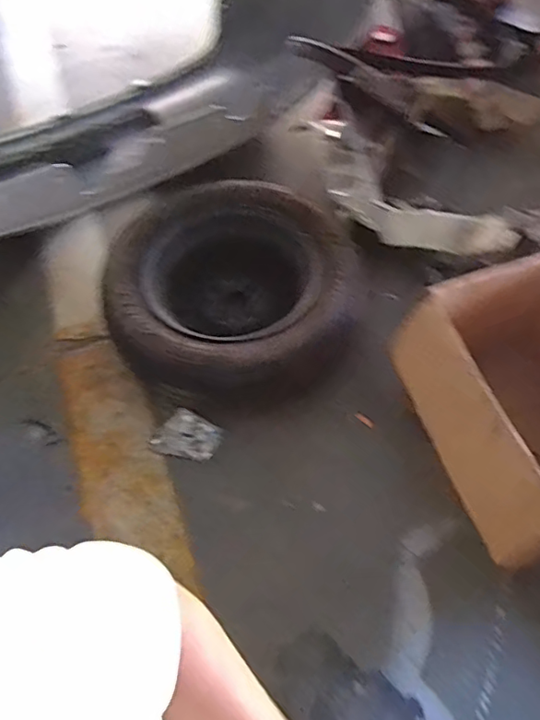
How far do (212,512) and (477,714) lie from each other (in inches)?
19.90

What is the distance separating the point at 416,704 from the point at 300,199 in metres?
0.95

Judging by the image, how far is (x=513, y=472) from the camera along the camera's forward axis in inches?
30.32

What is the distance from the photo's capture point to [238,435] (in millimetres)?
1082

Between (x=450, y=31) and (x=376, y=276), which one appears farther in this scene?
(x=450, y=31)

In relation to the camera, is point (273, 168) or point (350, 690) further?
point (273, 168)

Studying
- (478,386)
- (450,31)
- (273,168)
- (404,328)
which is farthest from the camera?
(450,31)

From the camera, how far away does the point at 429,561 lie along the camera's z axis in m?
0.94

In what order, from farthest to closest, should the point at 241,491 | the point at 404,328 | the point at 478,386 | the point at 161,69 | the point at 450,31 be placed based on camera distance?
the point at 161,69, the point at 450,31, the point at 241,491, the point at 404,328, the point at 478,386

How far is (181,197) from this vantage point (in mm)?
1233

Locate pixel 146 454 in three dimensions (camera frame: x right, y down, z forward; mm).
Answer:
(-231, 176, 1064)

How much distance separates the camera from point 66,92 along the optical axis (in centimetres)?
182.2

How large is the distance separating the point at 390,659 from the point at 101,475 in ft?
1.90

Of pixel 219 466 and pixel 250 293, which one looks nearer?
pixel 219 466

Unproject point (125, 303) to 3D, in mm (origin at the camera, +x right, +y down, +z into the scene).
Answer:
(-275, -108, 1087)

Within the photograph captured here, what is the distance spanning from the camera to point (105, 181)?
1.27m

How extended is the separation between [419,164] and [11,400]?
1120mm

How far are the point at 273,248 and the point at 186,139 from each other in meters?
0.35

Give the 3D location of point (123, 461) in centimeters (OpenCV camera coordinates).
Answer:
(-27.2, 18.9, 106.0)

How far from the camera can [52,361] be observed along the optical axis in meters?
1.16

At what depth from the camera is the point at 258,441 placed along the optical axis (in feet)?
3.52

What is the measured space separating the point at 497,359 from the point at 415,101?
23.64 inches

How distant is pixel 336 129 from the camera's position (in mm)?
1358
